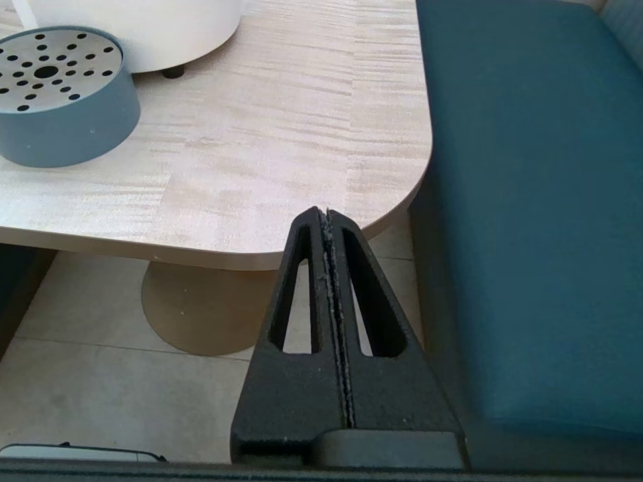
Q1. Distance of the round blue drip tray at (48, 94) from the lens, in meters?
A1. Approx. 0.291 meters.

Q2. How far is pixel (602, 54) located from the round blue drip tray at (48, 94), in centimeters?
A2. Approx. 120.7 centimeters.

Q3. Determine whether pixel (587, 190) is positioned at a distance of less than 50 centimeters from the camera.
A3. No.

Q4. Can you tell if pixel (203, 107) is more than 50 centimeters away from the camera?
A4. No.

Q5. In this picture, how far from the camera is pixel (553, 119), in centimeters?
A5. Approx. 90.7 centimeters.

